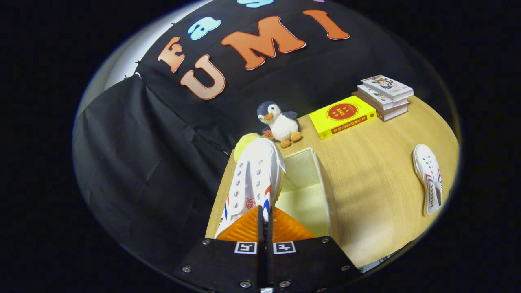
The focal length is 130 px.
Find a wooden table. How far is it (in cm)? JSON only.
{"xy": [374, 195], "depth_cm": 23.0}
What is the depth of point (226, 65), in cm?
58.3
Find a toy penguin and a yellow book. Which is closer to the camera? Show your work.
Toy penguin: at (279, 122), depth: about 54.0 cm
Yellow book: at (342, 116), depth: about 44.9 cm
Depths: 44.9 < 54.0
Closer: yellow book
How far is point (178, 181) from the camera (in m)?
0.760
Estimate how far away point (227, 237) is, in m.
0.080
